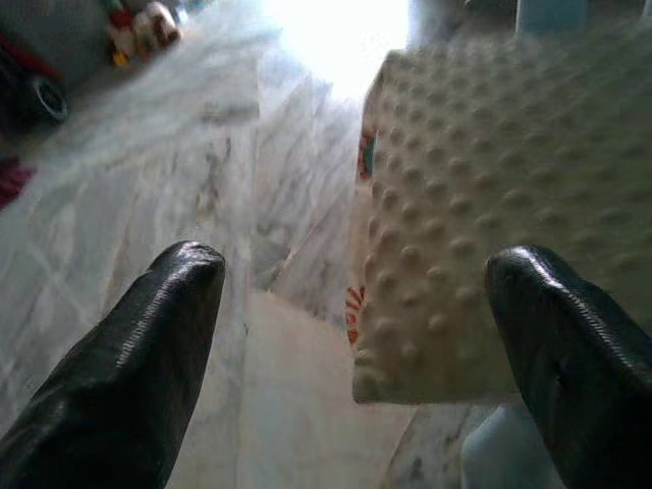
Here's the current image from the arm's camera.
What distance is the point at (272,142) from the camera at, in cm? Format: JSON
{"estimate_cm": 97.8}
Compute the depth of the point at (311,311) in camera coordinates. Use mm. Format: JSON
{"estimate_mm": 703}
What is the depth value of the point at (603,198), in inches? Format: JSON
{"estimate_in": 7.3}
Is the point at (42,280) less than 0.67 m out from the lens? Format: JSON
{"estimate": false}
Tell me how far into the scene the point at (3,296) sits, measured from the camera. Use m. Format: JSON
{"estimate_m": 0.916}
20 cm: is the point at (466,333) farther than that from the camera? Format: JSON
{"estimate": false}
